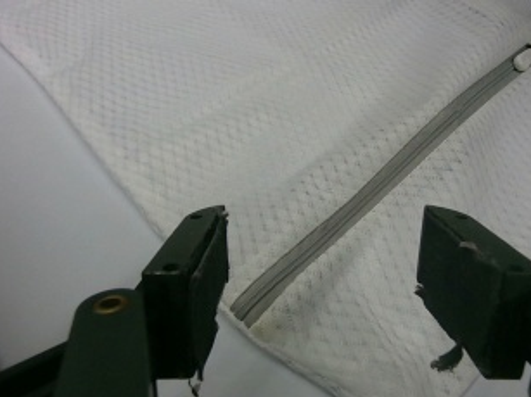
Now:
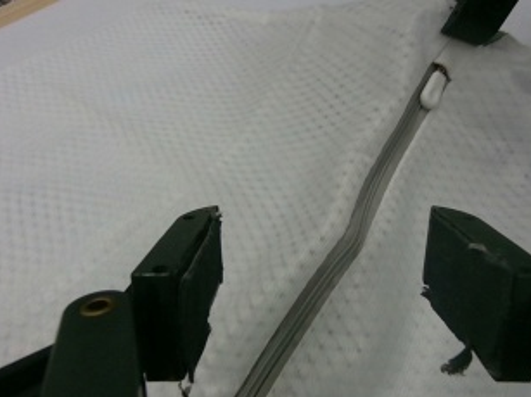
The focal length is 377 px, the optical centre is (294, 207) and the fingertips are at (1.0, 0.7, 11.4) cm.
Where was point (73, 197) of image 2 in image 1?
[201, 58]
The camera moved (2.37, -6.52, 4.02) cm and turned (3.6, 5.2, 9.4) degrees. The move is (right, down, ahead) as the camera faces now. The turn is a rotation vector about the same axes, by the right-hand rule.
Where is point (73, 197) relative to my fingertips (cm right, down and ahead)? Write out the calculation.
Same point in image 1: (201, 58)
Lens distortion: small
Corrected for the turn = (201, 58) rotated by (-3.6, -5.2, -9.4) degrees = (145, 101)
Shift in y = 101 - 197 = -96 px
Pixels from centre = 101 - 207 = -106 px
Depth = (focal length * move down - pixels from centre * move ahead) / shift = (377 * (-6.52) - (-106) * 4.02) / (-96) = (-2458.04 - (-426.12)) / (-96) = -2031.92 / (-96) = 21.2 cm
Right of the camera = (x - centre x) * depth / focal length = (73 - 294) * 21.2 / 377 = -12.4 cm
Down from the camera = (y - centre y) * depth / focal length = (197 - 207) * 21.2 / 377 = -0.6 cm
Offset = (right, down, depth) - fingertips = (-12.4, -0.6, 21.2) - (1.0, 0.7, 11.4) = (-13.4, -1.3, 9.8) cm
If I closed now, would that point be between the fingertips? no
